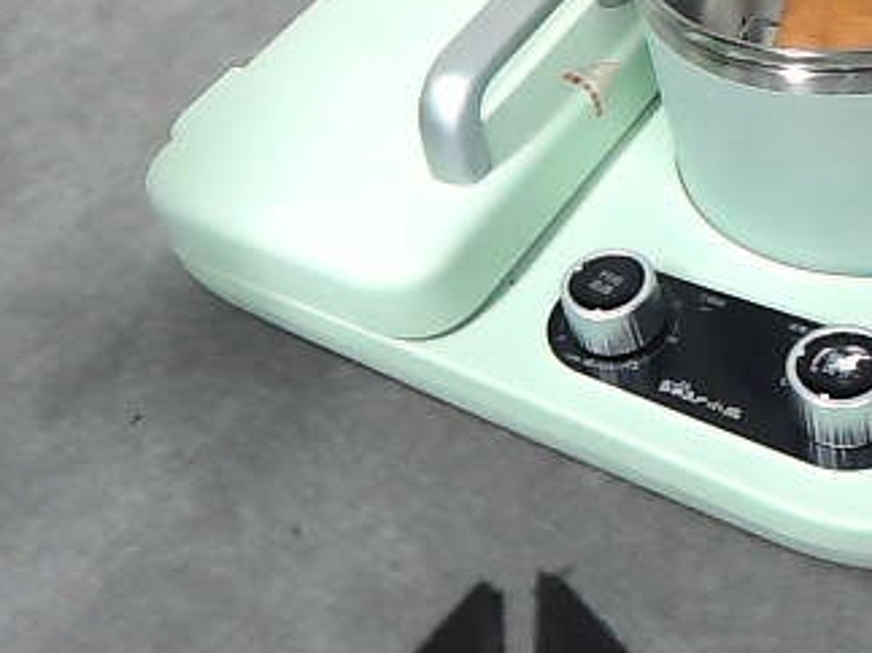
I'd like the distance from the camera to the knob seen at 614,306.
40.2 centimetres.
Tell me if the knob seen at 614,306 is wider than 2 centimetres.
Yes.
